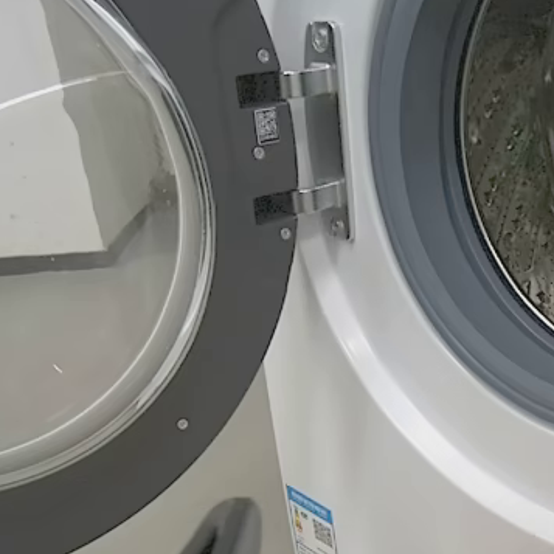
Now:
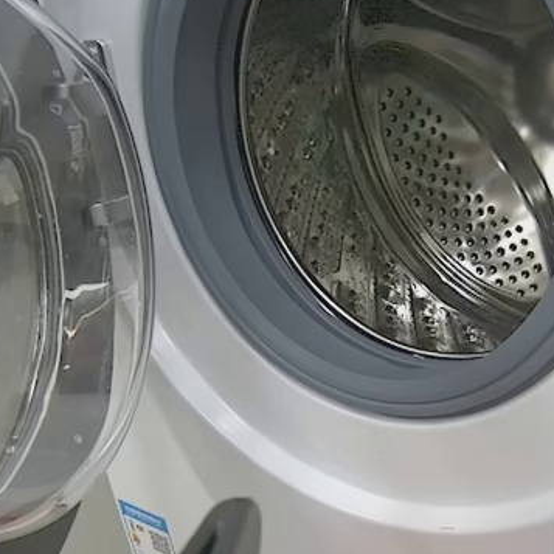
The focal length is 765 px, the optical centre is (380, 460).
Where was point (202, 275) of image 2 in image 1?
[403, 264]
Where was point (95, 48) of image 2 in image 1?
[325, 30]
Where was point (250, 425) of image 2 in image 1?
[434, 429]
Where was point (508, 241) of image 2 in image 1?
out of view
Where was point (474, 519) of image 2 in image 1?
out of view
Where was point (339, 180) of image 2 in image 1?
[538, 173]
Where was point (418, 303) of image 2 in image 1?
out of view
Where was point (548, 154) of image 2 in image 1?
out of view
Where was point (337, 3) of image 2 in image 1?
out of view
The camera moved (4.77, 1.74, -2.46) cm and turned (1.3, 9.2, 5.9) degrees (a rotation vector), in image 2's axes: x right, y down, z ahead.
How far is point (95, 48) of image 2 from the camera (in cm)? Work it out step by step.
Same point in image 1: (325, 30)
Lens distortion: small
Corrected for the turn = (325, 30) rotated by (-1.3, -9.2, -5.9) degrees = (156, 55)
Disparity in x = 156 − 95 = 61 px
Pixels from centre = 156 − 380 = -224 px
Depth = (focal length × move right − pixels from centre × move ahead) / disparity = (765 × 4.77 − (-224) × (-2.46)) / 61 = (3649.05 − 551.04) / 61 = 3098.01 / 61 = 50.8 cm
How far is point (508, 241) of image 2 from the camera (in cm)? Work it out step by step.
Same point in image 1: out of view, so can't triangulate
Depth by eye ≈ 80.3 cm
